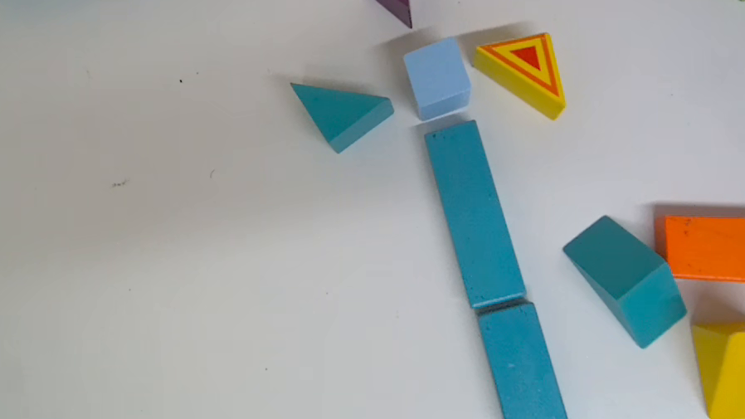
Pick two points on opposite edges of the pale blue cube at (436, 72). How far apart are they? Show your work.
Actual size ≈ 3.7 cm
Edge pixels: (429, 45), (449, 114)
Size in pixels = √((449 − 429)² + (114 − 45)²) = 72 px
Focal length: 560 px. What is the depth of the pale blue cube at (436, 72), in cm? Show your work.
Depth = focal length × actual size / size in pixels = 560 × 3.7 / 72 = 28.8 cm
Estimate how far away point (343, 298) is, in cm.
31.1
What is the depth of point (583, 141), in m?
0.30
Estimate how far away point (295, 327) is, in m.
0.31
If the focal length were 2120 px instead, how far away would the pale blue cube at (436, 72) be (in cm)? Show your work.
Depth = focal length × actual size / size in pixels = 2120 × 3.7 / 72 = 108.9 cm
